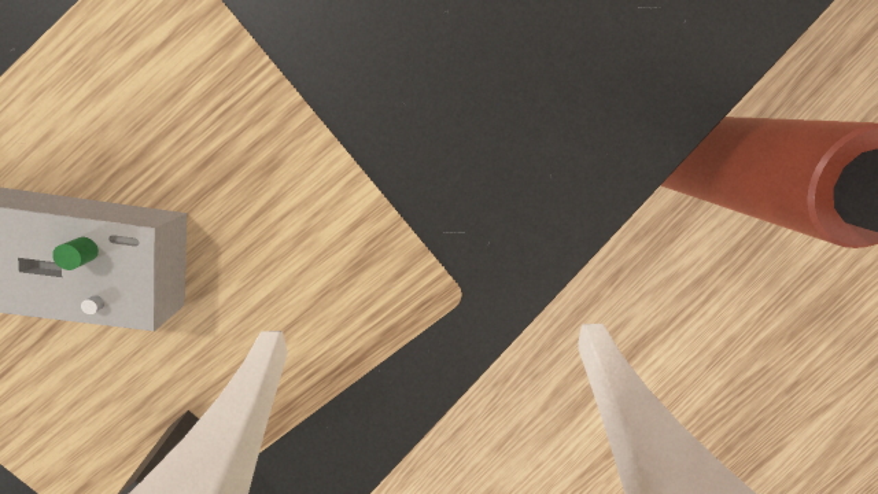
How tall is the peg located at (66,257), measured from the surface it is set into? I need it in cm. 1.8 cm
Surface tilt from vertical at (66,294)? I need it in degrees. 90 degrees
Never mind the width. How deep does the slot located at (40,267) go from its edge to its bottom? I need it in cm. 1.1 cm
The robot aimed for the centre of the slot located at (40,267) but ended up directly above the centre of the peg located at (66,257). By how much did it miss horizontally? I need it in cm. 3.2 cm
